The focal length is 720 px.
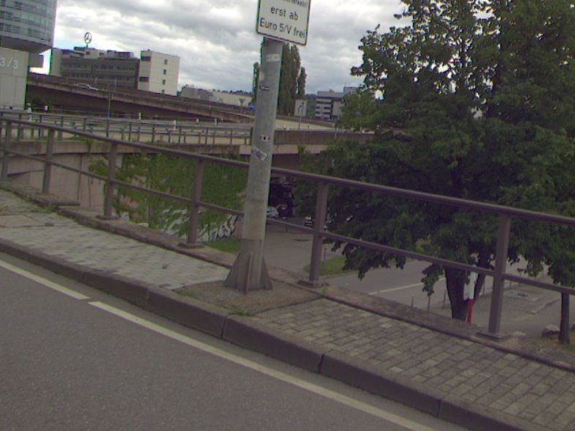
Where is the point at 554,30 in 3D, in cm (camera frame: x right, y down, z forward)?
(773, -519, 1989)

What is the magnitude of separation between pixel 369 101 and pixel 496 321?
16360 millimetres

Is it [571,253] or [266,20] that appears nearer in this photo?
[266,20]

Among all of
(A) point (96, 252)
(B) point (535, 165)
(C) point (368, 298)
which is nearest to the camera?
(A) point (96, 252)

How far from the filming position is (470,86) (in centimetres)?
2319

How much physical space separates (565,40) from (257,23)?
14964 mm

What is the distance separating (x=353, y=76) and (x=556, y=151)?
702 cm

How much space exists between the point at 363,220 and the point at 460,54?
18.6 ft

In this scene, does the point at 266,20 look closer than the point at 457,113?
Yes

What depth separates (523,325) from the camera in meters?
31.9

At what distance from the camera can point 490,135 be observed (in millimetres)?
17853

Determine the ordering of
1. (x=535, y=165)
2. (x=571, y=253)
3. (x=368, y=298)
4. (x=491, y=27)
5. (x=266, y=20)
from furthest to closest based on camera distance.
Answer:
1. (x=368, y=298)
2. (x=491, y=27)
3. (x=571, y=253)
4. (x=535, y=165)
5. (x=266, y=20)

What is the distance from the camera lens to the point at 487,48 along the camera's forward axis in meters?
18.6

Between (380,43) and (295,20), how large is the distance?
15.9 metres

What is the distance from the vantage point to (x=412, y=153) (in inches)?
899

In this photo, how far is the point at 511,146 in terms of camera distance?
59.9 ft

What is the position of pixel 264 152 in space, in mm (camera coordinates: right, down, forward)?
(-1375, -4091, 49079)

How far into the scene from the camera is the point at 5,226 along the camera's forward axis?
31.5 ft

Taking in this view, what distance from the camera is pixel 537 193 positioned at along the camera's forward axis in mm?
16589

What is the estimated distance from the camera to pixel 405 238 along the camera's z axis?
1801 centimetres

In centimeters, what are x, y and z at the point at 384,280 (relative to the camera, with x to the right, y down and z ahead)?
(557, 356, 4095)

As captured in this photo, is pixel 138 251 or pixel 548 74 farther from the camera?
pixel 548 74

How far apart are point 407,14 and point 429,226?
20.5 feet
